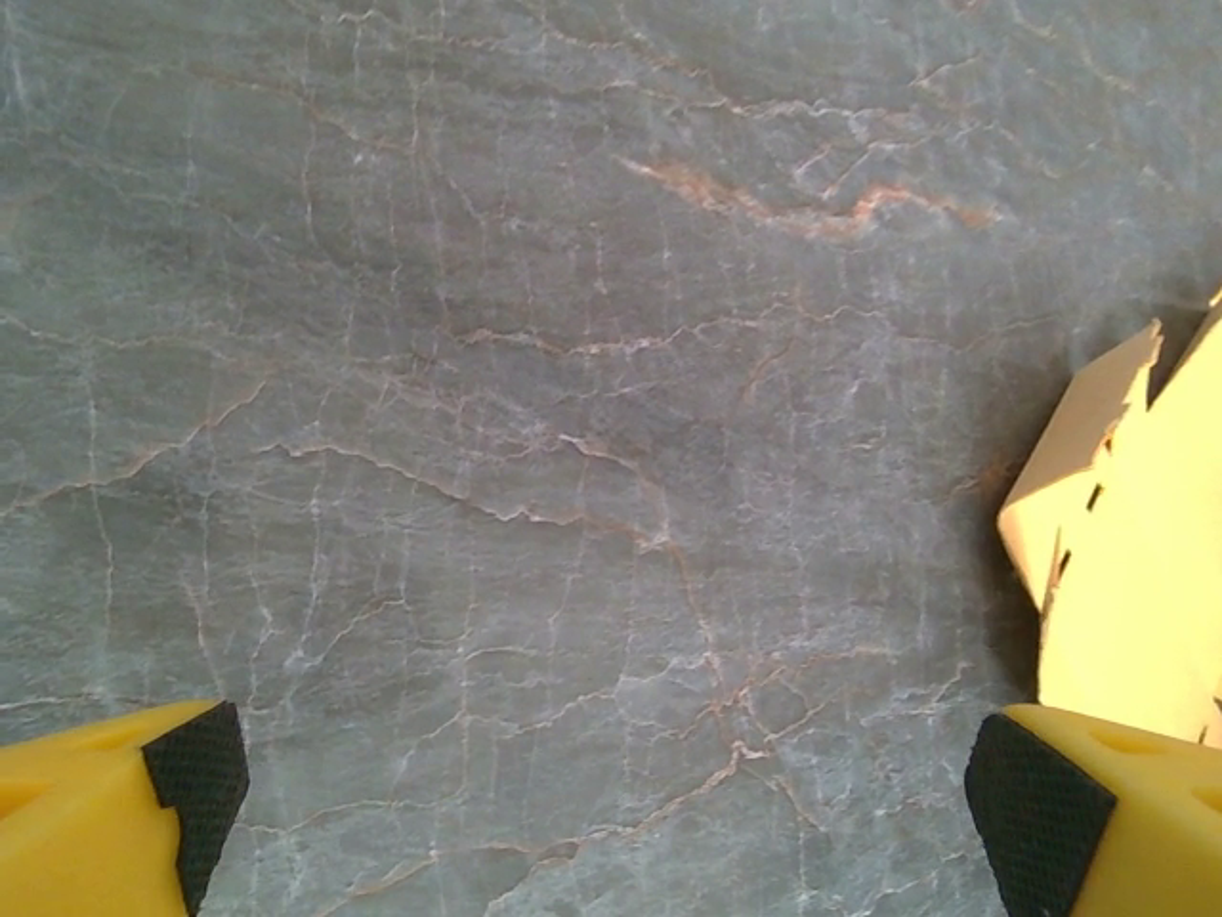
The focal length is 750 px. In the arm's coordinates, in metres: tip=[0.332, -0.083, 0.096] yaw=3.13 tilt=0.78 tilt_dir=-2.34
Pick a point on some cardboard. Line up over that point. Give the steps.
Cardboard: pixel (1110, 524)
Where the gripper would land: (396, 647)
Error right in the picture: about 0.298 m
Error up in the picture: about 0.023 m
Picture right, in the arm's axes = (cos(yaw), sin(yaw)) = (cos(3.13), sin(3.13)) = (-1.000, 0.012)
Picture up, in the arm's axes = (-sin(yaw), cos(yaw)) = (-0.012, -1.000)
Move = error right * picture right + error up * picture up = 0.298 * (-1.000, 0.012) + 0.023 * (-0.012, -1.000) = (-0.298, -0.019) m
Target = tip + move = (0.332, -0.083) + (-0.298, -0.019) = (0.034, -0.102) m
Length of the move = sqrt((-0.298)^2 + (-0.019)^2) = 0.299 m
Lined up already (within 0.02 m)? 0.299 >= 0.02, so no
